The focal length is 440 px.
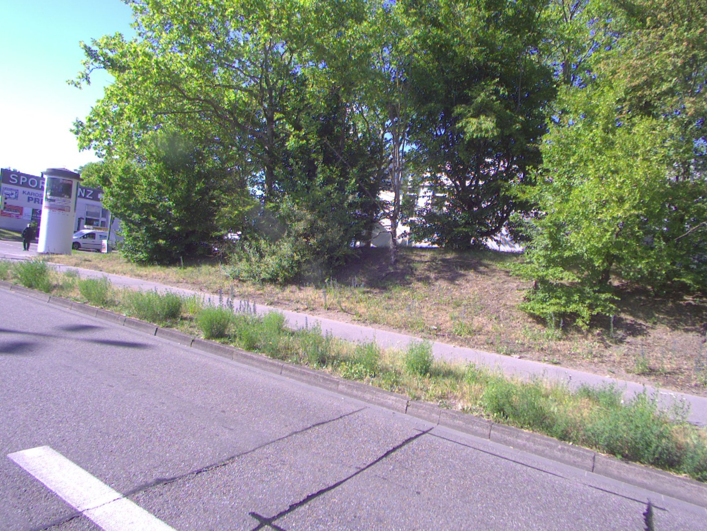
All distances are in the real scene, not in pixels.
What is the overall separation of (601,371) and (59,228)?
2334 cm

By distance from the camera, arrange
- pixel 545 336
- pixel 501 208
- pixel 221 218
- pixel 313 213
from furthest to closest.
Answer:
1. pixel 221 218
2. pixel 313 213
3. pixel 501 208
4. pixel 545 336

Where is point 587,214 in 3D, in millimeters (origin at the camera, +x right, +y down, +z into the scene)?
(4930, -1026, 9100)

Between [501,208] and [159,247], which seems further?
[159,247]

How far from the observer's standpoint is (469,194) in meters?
15.6

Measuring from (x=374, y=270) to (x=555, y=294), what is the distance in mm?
5812

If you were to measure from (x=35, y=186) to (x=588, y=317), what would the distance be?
187 ft

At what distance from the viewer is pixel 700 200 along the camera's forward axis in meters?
8.79

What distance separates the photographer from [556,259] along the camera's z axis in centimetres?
1016

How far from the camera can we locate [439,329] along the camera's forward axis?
32.7 feet

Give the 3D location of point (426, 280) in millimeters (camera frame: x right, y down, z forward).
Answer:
(2197, 448, 13051)

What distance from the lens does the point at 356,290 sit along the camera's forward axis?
12.8 metres

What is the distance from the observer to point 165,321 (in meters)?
8.32

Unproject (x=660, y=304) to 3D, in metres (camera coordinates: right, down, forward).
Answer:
(7.24, 0.89, 10.08)

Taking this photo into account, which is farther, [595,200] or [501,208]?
[501,208]

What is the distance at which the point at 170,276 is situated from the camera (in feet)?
50.7

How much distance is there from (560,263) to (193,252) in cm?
1405

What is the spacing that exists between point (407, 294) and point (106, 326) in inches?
291

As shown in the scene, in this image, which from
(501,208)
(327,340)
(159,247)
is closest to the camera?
(327,340)

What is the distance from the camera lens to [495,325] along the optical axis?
398 inches

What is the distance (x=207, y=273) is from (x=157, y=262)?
3248 millimetres

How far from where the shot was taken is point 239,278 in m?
14.8

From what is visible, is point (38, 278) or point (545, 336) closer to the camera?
point (545, 336)
